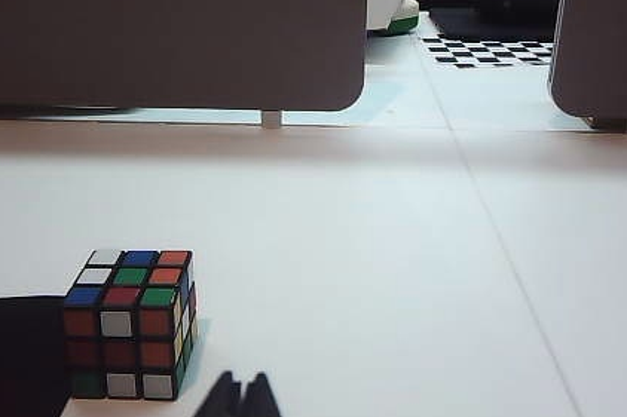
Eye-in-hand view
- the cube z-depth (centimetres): 34
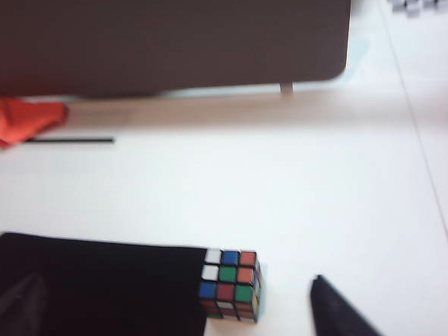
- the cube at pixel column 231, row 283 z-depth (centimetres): 36
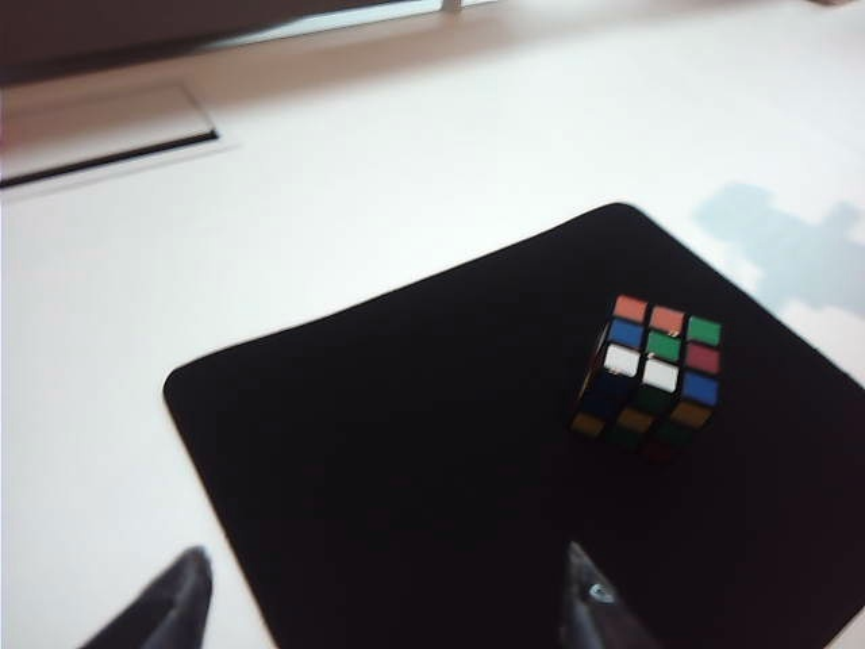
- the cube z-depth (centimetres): 30
